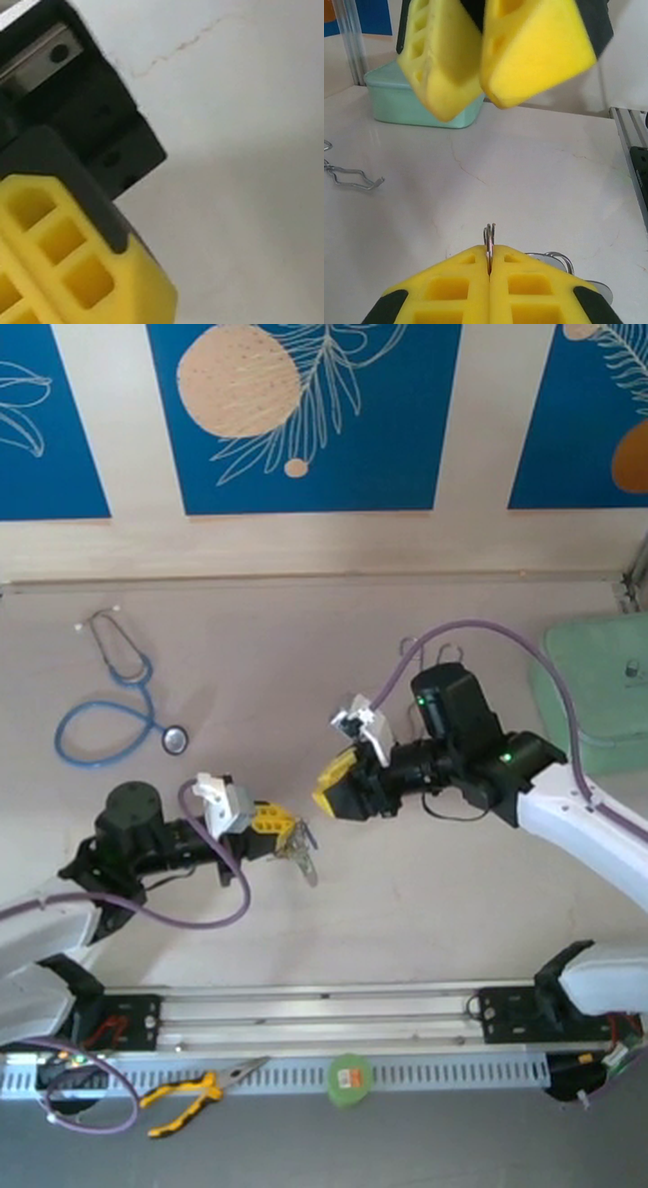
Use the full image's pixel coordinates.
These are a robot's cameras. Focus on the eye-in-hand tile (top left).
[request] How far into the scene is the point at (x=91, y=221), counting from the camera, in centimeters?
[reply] 14.9 centimeters
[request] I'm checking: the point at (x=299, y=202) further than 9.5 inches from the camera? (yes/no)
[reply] yes
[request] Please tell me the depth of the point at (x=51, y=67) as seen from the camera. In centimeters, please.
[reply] 18.1 centimeters
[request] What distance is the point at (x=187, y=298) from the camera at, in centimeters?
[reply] 35.6 centimeters
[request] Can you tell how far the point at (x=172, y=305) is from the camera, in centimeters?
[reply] 15.4 centimeters
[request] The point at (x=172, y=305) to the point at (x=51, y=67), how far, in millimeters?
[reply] 76 millimeters
